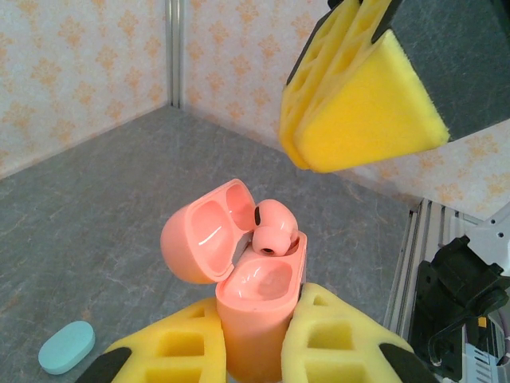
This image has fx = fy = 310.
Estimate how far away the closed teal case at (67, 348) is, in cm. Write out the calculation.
Actual size ≈ 4.3 cm
Edges: (56, 333), (79, 362)
Apparent size = √((79 - 56)² + (362 - 333)²) = 37 px
Depth = focal length · actual size / apparent size = 310 · 4.3 / 37 = 36.0 cm
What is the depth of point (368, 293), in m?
0.51
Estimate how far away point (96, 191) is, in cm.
59.5
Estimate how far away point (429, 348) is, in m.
0.42
